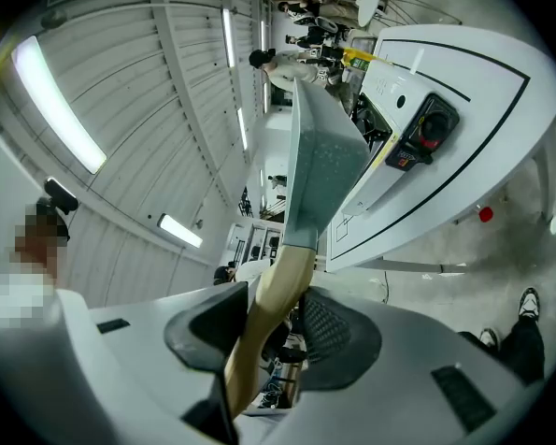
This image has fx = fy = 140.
Pixel (268, 159) sits 4.88 metres from the camera.
Pixel (167, 222) sits 1.65 metres from the camera.
Pixel (275, 242) sits 3.85 metres from the camera.
Pixel (392, 195) sits 0.27 metres from the camera.
